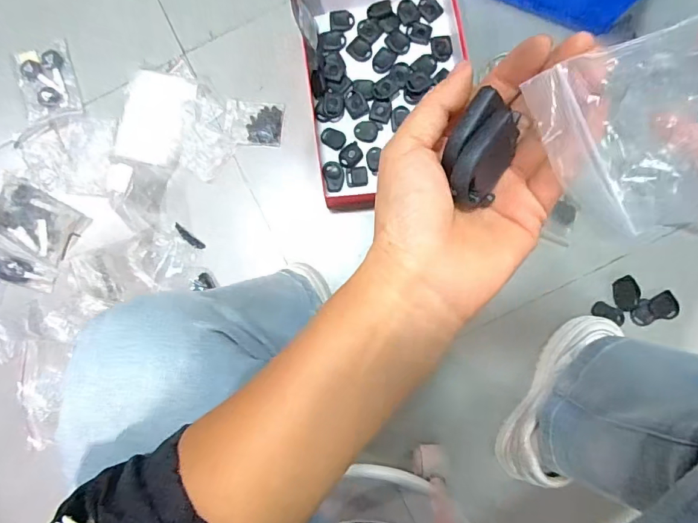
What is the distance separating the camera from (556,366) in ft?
2.014

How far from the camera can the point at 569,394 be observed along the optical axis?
518 millimetres

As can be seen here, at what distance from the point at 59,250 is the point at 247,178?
1.031 feet

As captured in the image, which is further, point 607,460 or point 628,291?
point 628,291

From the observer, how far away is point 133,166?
643 mm

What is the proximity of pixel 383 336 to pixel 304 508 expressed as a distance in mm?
84

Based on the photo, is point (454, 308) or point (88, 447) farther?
point (88, 447)

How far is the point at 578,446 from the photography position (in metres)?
0.466

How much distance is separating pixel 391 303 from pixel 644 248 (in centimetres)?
61.7

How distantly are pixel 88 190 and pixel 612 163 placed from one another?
77.0 centimetres

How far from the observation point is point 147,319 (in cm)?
22.8

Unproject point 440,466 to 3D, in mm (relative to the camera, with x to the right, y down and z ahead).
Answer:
(129, 291, 632)

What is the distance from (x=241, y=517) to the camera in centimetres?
17.6

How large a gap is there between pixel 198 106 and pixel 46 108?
252 mm

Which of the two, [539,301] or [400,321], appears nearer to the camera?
[400,321]

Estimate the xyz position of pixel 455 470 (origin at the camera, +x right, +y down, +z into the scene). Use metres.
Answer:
(0.151, 0.299, 0.634)

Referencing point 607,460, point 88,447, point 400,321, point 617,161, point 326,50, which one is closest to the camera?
point 400,321

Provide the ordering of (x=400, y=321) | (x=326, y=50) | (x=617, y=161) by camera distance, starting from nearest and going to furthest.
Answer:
(x=400, y=321) < (x=617, y=161) < (x=326, y=50)

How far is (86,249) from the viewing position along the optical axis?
681 millimetres

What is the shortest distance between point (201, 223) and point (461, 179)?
22.54 inches

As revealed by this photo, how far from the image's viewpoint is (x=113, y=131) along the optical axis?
0.697m

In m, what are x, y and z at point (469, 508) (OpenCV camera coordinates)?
(0.169, 0.348, 0.624)

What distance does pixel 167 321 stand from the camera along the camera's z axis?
0.228 meters
